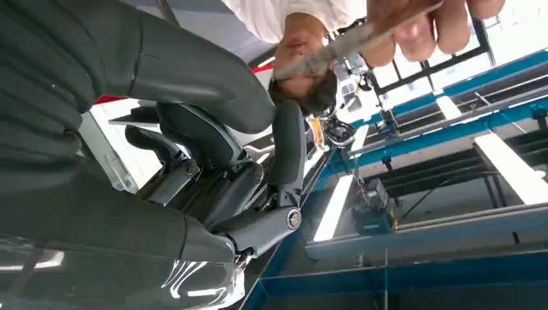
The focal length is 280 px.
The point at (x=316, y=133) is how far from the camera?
213.2 cm
